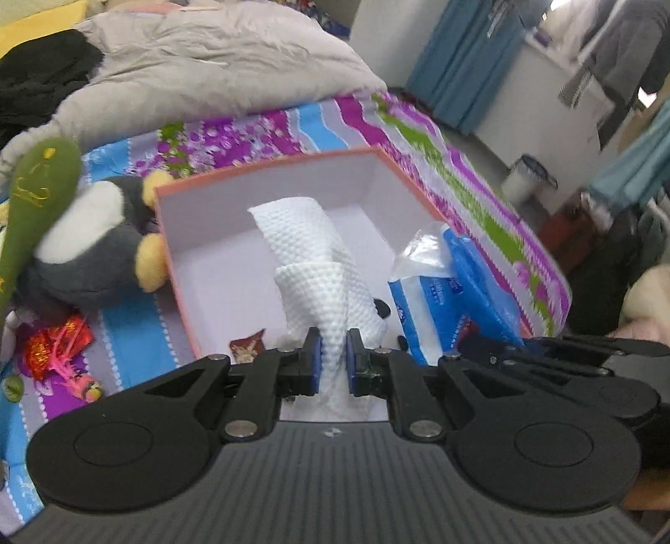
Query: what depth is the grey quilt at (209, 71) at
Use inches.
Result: 19.4
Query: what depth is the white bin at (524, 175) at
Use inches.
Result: 65.0
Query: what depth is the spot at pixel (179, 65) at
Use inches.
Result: 18.6
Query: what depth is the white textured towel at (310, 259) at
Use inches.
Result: 6.1
